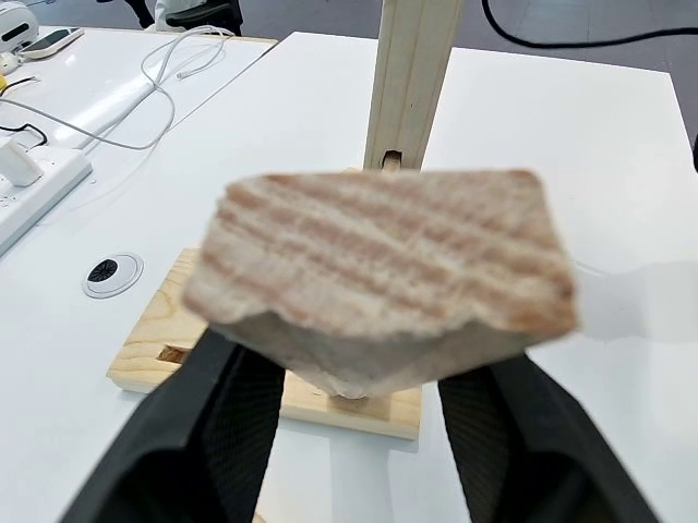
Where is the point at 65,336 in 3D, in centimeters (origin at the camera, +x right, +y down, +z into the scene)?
(-26.6, 4.6, 30.2)

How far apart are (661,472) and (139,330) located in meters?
0.395

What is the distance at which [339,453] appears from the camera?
0.764 feet

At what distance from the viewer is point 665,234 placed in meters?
0.333

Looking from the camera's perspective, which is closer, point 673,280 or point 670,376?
point 670,376

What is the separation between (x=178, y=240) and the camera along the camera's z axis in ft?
1.196

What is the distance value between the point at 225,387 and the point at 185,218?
38.1 centimetres

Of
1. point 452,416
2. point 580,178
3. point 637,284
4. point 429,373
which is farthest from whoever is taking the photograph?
point 580,178

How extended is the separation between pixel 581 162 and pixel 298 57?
51.7 cm

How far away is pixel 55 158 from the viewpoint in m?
0.430

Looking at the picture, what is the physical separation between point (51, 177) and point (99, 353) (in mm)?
276

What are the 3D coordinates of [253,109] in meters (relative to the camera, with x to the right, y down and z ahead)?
(-0.160, -0.276, 0.517)

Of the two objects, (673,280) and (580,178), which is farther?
(580,178)

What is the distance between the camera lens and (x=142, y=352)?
26.0cm

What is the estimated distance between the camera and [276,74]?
58.0 cm

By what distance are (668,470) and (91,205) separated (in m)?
0.611

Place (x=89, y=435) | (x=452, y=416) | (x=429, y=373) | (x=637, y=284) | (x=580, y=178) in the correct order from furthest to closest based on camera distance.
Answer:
(x=580, y=178) > (x=637, y=284) > (x=89, y=435) > (x=452, y=416) > (x=429, y=373)

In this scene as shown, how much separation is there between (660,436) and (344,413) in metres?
0.222

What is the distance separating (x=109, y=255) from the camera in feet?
1.164

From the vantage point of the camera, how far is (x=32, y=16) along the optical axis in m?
0.741

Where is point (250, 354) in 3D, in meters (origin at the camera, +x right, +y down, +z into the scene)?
(-0.022, 0.014, 0.068)

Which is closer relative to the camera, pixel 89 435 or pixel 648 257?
pixel 89 435

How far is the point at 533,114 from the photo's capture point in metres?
0.466
